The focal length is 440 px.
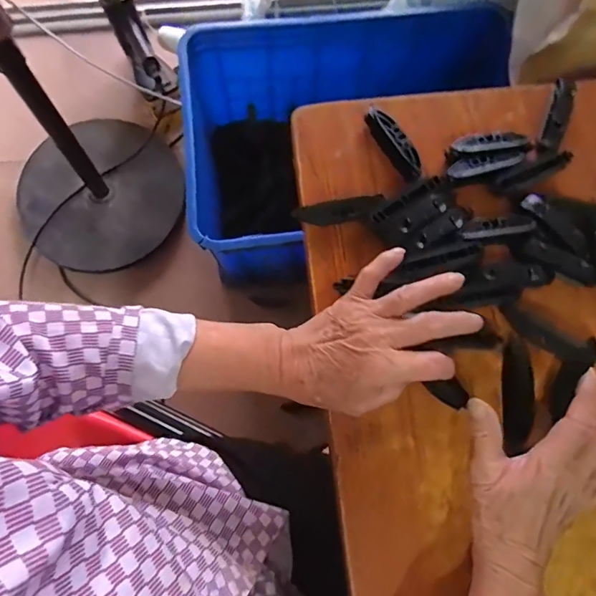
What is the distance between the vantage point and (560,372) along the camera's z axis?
38.0 centimetres

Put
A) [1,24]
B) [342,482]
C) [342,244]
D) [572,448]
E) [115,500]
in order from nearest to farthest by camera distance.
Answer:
1. [115,500]
2. [572,448]
3. [342,482]
4. [342,244]
5. [1,24]

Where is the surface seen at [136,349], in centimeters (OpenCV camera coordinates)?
(-11.4, 3.7, 31.4)

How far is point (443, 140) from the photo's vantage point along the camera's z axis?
423 millimetres

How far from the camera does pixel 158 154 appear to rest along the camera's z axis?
1.00 meters

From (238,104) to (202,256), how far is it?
1.123 feet

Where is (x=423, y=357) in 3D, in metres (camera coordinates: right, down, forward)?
(0.091, 0.044, 0.324)

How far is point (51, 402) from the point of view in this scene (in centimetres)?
31.3

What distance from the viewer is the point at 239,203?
111.2 cm

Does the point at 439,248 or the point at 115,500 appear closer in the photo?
the point at 115,500

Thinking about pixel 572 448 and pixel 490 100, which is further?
pixel 490 100

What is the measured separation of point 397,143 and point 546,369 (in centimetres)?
23.9

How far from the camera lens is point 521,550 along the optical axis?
1.008 ft

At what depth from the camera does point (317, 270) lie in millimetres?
396

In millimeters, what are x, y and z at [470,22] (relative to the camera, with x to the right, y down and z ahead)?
(318, -509, 821)

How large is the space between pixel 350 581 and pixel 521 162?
384 millimetres

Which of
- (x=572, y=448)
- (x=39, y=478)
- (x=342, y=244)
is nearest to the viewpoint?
(x=39, y=478)

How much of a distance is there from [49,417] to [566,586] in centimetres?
42.3

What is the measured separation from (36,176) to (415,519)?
1.03 metres

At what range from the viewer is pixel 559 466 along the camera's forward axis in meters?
0.32

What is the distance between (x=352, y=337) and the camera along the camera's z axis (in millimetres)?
334

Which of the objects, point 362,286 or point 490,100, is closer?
point 362,286

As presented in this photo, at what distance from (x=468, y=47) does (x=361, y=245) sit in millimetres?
681
